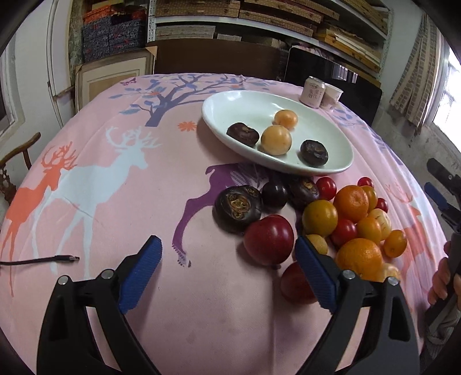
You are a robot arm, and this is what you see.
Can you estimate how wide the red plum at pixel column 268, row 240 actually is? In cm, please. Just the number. 3.7
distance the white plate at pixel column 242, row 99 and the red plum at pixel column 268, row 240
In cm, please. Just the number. 29.6
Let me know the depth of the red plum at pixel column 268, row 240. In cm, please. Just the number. 11.8
